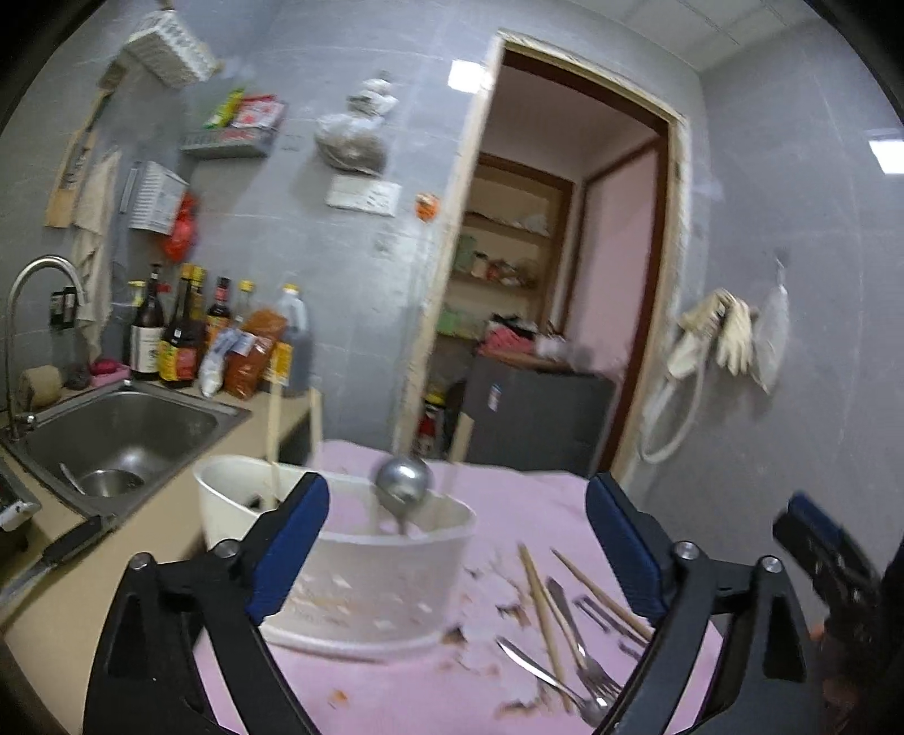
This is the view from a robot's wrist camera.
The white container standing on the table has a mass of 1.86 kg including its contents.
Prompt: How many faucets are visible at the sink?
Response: One faucet

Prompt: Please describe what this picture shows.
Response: The picture shows a kitchen with grey walls, a metal sink, a row of bottles on a counter, and a covered table bearing a white container and scattered utensils, with gripper fingers in the foreground and an open doorway behind.

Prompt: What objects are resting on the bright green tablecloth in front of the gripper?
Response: The tablecloth is pink, not green; it holds a white container and various utensils.

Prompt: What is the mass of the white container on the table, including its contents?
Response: 1.86 kg

Prompt: Planning a pinch grasp on the ladle located at 403,480: how wide is it? Reply in plain English.
Response: Probably around 4.0 cm.

